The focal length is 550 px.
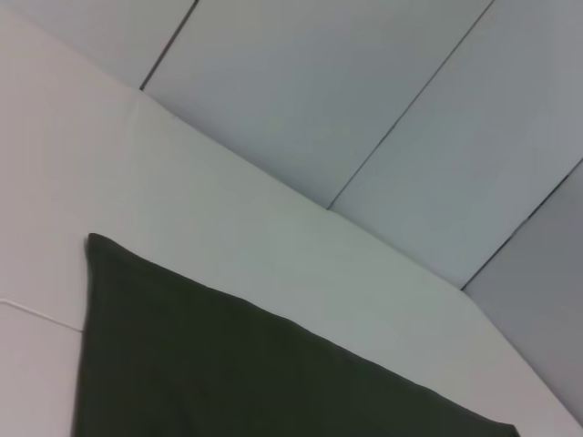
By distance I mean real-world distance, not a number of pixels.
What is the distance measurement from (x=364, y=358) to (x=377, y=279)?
0.27m

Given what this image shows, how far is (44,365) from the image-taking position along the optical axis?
28.1cm

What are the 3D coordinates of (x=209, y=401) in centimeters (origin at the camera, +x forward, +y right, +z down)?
(33.4, -4.5, 10.7)

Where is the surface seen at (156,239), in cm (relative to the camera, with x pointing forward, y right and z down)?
(46.6, -10.8, 1.5)

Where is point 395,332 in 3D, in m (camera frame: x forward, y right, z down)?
(0.660, 0.131, 0.132)

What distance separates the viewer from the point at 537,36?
3.012 feet

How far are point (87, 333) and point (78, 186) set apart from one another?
0.583 feet

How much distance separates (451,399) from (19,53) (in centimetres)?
61.0

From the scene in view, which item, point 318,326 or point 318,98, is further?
point 318,98

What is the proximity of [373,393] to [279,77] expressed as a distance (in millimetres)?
539

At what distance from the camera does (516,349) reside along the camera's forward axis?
0.99m

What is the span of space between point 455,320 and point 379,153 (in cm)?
30.5

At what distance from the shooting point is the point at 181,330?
1.237 feet

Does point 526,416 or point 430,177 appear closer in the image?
point 526,416

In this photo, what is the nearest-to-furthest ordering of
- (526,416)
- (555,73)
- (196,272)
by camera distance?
(196,272) → (526,416) → (555,73)

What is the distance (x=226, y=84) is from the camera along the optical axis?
0.85 m

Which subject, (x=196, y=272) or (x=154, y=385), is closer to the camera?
(x=154, y=385)

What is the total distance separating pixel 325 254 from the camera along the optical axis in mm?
742

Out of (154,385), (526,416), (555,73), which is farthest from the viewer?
(555,73)

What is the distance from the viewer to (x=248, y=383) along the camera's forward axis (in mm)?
373

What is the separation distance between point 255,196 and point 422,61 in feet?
1.22

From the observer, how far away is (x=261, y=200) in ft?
2.51

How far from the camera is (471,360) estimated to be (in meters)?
0.77
